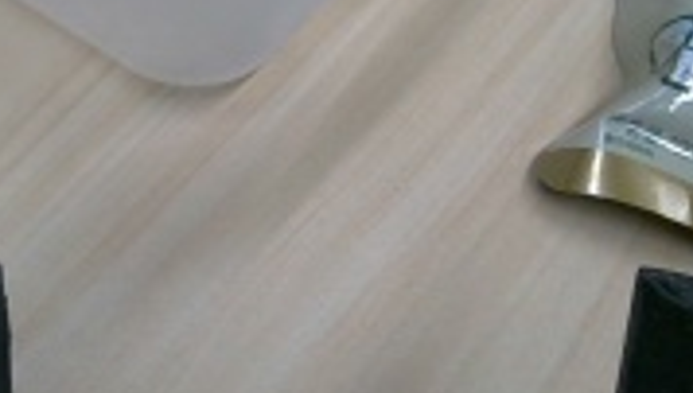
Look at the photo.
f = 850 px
Operator: Give me the difference in range between point (445, 219) and point (293, 387), the first being farther. Answer in a sentence.
Robot: It's 0.027m farther away.
Operator: Does point (122, 352) lie beyond 0.08m of the camera? True or false?
Robot: true
Operator: Point (434, 289) is how far from the camera? Tell me briefly.
Robot: Roughly 0.173m.
Operator: How far apart are point (60, 75) and point (609, 328) in real space, point to point? Answer in a sentence.
Robot: They're about 0.128m apart.
Operator: What's the range from the camera to point (609, 328)? Answer in a sentence.
Robot: That's 0.176m.
Operator: What distance separates point (60, 75) from the camera? Tell me briefly.
Robot: Maybe 0.185m.
Operator: Range to point (216, 239)? Tell me briefly.
Robot: Close to 0.170m.
